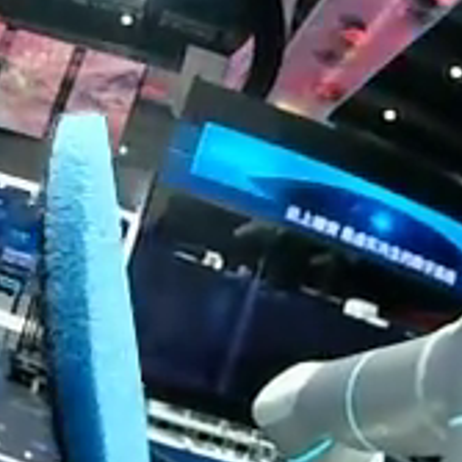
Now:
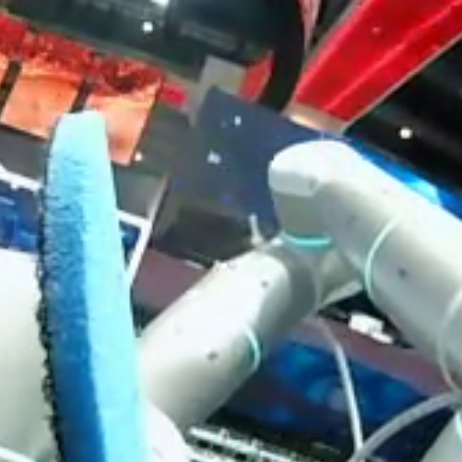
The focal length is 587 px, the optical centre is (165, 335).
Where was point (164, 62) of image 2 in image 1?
[144, 54]
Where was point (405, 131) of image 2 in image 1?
[389, 113]
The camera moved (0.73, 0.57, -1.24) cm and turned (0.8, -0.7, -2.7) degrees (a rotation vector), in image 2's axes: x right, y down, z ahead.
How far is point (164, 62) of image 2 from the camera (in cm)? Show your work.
In image 1: (144, 54)
Lens distortion: too large to triangulate
Depth by eye ≈ 646.4 cm
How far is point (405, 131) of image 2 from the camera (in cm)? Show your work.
In image 1: (389, 113)
Lens distortion: too large to triangulate
Depth by eye ≈ 684.2 cm
